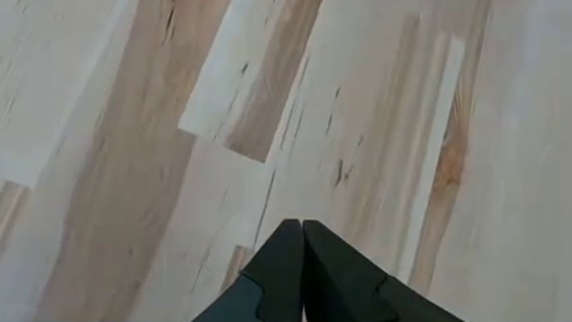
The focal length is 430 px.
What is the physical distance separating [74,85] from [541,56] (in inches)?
10.37

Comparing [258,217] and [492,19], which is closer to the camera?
[258,217]

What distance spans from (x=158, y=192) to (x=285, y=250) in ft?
0.38

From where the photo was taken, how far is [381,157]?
0.724ft

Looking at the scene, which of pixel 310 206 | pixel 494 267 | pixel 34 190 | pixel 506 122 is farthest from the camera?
pixel 506 122

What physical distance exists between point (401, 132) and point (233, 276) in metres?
0.11

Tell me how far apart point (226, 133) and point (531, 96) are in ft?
0.60

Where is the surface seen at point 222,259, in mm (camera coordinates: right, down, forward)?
(-29, 44, 188)

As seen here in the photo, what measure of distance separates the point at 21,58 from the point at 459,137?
219 millimetres

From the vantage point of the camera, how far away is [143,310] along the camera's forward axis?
0.573 ft

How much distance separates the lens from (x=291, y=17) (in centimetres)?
22.2

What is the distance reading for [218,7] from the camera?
212 mm

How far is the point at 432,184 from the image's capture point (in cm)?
22.6

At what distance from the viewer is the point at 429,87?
0.24 metres

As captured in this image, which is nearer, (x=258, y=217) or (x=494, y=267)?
(x=258, y=217)

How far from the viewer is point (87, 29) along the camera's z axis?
191 mm

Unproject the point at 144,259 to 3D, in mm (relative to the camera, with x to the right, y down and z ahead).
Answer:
(-61, 42, 179)

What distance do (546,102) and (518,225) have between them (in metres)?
0.08

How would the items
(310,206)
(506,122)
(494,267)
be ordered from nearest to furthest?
(310,206), (494,267), (506,122)

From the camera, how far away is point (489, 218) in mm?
232

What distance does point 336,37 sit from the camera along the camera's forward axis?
0.746ft

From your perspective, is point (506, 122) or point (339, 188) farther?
point (506, 122)

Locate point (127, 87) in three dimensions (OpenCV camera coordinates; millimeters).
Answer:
(-72, -33, 191)
